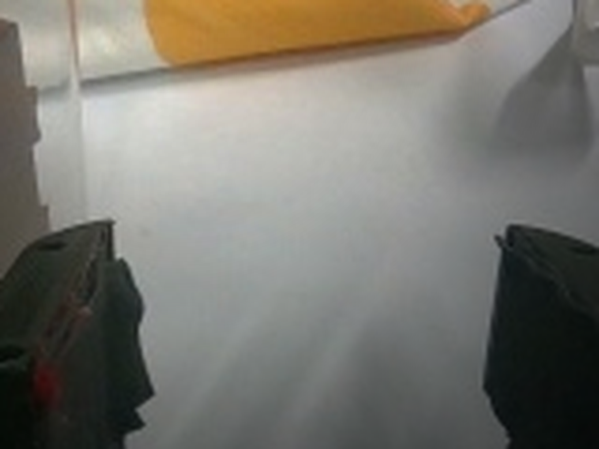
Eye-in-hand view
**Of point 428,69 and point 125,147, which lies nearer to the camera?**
The nearer one is point 125,147.

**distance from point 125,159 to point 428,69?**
The distance is about 8.6 centimetres.

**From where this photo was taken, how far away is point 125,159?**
I'd estimate 17.7 centimetres.

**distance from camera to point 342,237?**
I'd say 16.9 centimetres.

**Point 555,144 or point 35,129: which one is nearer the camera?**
Point 35,129, it seems.

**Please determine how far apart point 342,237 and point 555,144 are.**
About 6.5 centimetres, straight-line.

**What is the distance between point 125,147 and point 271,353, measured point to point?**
Around 6.2 centimetres.

